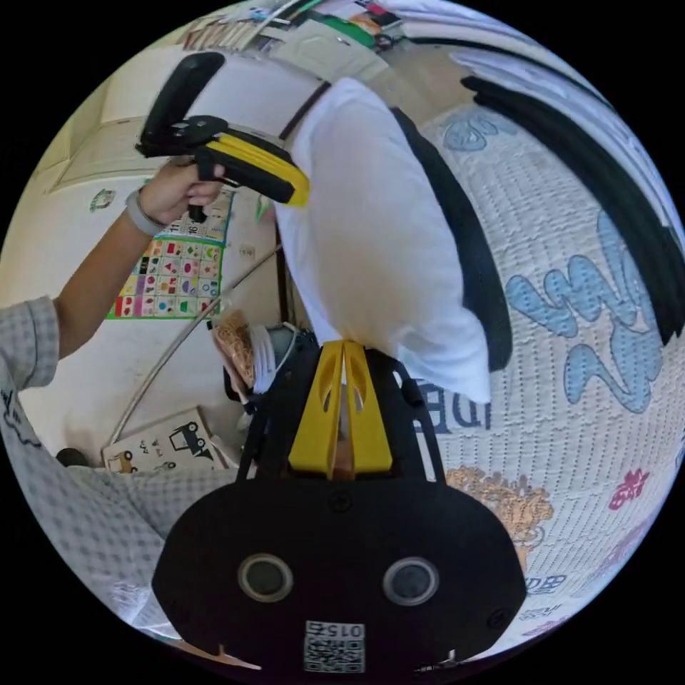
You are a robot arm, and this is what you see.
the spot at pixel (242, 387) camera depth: 54.5 centimeters
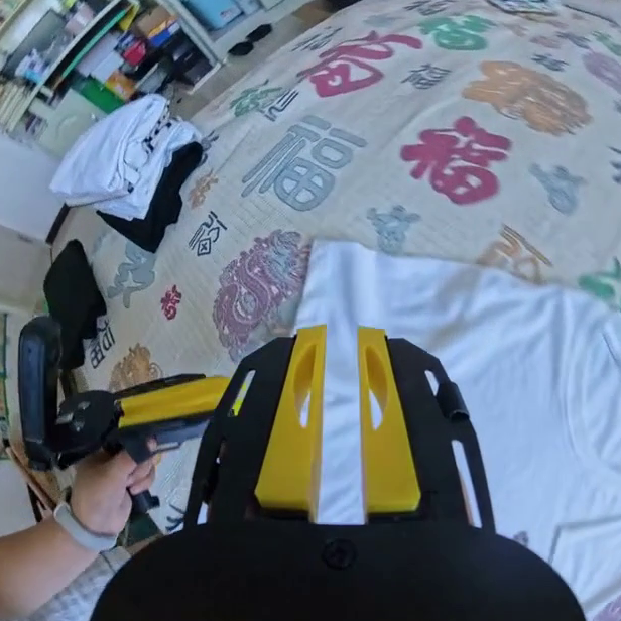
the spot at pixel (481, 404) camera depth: 20.1 centimeters
